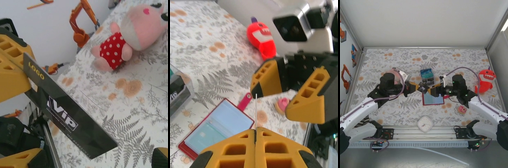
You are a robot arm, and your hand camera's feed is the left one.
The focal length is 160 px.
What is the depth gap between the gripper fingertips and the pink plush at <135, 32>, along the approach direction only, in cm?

30.9 centimetres forward.

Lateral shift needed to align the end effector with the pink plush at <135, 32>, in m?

It comes to 0.079 metres to the right.

